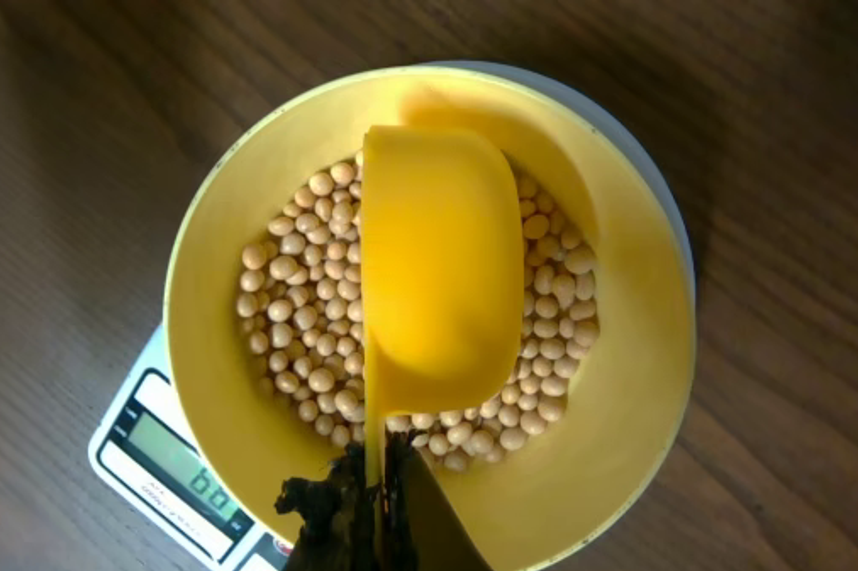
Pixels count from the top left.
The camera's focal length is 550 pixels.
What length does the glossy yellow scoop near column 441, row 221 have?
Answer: 5.6 centimeters
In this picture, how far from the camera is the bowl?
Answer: 14.1 centimeters
